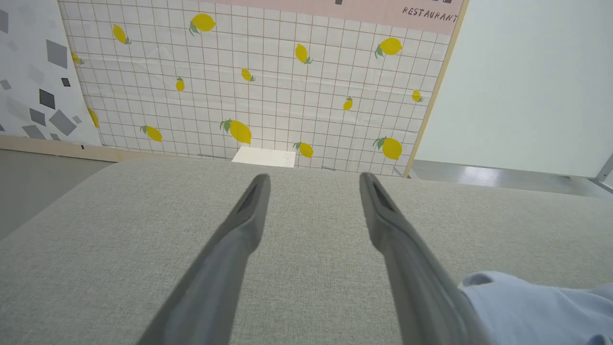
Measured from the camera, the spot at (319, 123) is 87 centimetres away.
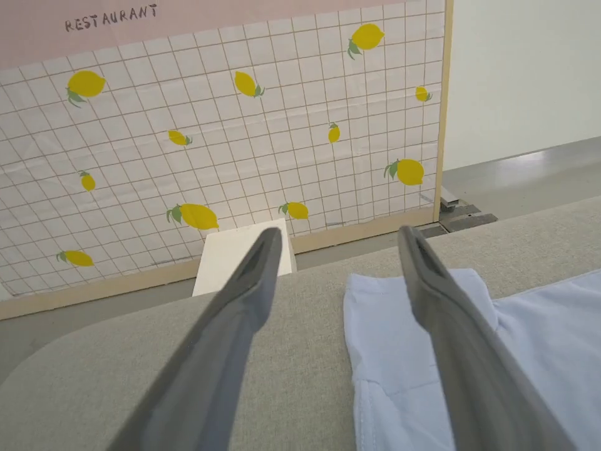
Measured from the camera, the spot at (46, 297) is 93 centimetres away.
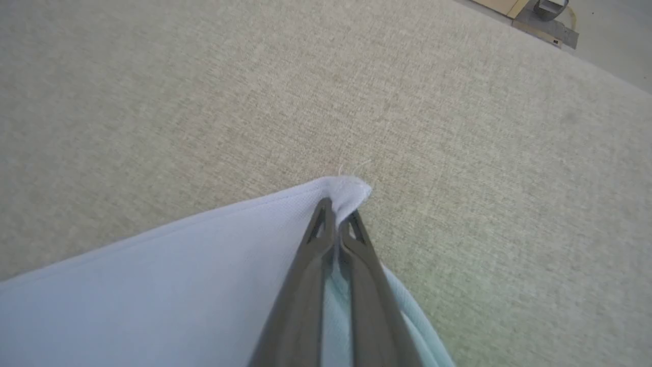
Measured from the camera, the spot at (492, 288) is 10 centimetres away.
